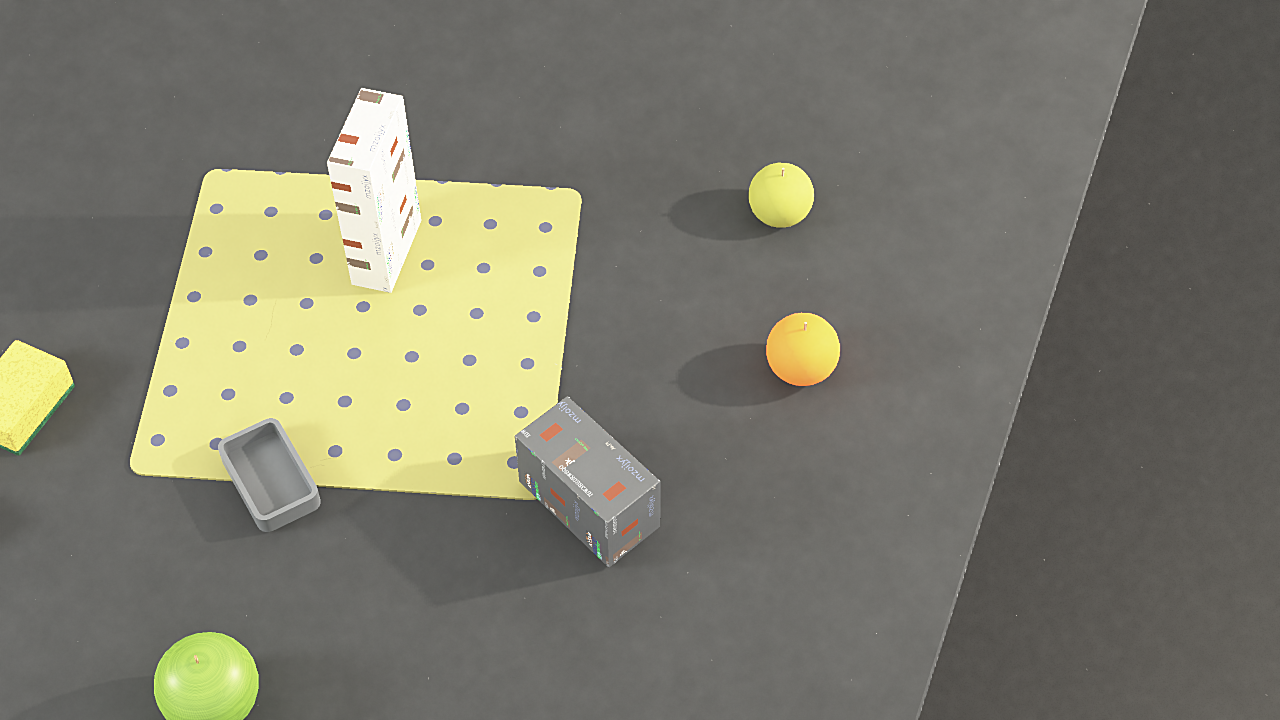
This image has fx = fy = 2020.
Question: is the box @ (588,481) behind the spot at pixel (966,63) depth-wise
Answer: No

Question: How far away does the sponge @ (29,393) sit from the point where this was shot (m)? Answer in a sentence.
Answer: Looking through the camera, the sponge @ (29,393) is about 1.79 meters away.

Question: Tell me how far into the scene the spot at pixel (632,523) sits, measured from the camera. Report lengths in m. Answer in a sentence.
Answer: The spot at pixel (632,523) sits 1.71 meters from the camera.

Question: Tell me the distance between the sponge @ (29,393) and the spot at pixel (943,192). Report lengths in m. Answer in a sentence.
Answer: distance from the sponge @ (29,393) to the spot at pixel (943,192) is roughly 0.88 meters

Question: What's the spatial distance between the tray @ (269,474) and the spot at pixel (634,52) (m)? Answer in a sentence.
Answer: The actual distance between the tray @ (269,474) and the spot at pixel (634,52) is close to 0.61 meters.

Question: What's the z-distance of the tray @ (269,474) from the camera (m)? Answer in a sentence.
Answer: The estimated depth of the tray @ (269,474) from the camera is 1.78 meters.

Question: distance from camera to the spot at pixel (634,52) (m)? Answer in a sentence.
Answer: The spot at pixel (634,52) appears at a camera distance of 2.08 meters.

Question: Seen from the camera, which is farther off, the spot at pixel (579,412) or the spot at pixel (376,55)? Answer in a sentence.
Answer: From the camera's viewpoint, the farther of the spot at pixel (579,412) and the spot at pixel (376,55) is the spot at pixel (376,55).

